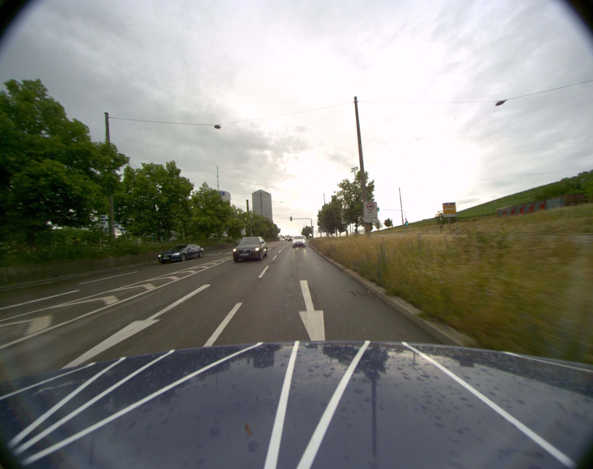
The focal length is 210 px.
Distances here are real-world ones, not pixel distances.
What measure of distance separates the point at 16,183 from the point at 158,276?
25.7 ft

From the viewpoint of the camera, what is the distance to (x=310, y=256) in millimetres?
15471

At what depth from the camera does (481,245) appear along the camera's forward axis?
18.3 ft

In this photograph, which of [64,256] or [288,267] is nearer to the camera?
[288,267]

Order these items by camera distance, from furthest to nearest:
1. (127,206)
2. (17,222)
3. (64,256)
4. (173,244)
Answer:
(173,244), (127,206), (64,256), (17,222)

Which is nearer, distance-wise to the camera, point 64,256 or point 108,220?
point 64,256

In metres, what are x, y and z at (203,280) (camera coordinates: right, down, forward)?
(-3.77, 1.77, 8.37)

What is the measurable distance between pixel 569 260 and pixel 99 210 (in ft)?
67.0

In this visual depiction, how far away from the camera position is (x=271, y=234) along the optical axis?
7852 cm

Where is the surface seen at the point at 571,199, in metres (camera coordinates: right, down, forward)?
(44.56, -6.03, 33.94)

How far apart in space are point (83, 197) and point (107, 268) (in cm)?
549

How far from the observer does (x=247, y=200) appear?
2179 inches

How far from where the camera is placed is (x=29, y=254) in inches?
427

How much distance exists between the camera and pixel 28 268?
407 inches

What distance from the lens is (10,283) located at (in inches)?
380

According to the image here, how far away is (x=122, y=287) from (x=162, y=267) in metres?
6.75

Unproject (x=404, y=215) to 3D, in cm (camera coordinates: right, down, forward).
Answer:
(2691, -549, 5266)

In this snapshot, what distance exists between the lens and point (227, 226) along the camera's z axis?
4128cm

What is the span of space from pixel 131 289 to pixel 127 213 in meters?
16.4

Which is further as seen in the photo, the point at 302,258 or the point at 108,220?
the point at 108,220

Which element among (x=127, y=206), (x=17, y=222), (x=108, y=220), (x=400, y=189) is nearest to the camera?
(x=17, y=222)

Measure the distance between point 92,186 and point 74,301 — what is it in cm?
856

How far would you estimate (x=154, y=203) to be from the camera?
66.1 feet
